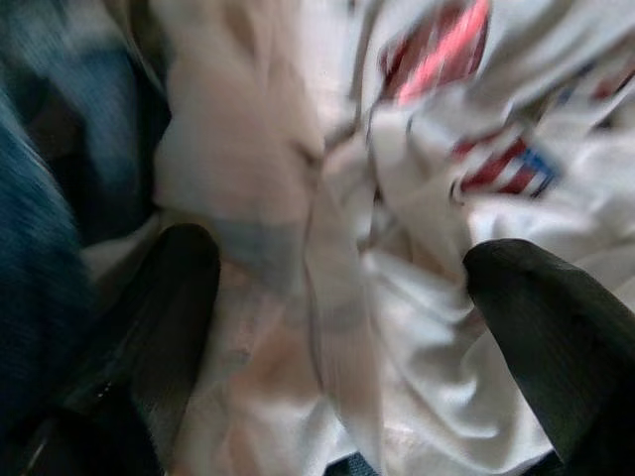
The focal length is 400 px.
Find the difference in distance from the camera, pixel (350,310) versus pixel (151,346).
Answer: 3cm
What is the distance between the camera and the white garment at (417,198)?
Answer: 12cm
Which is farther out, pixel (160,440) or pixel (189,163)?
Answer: pixel (189,163)
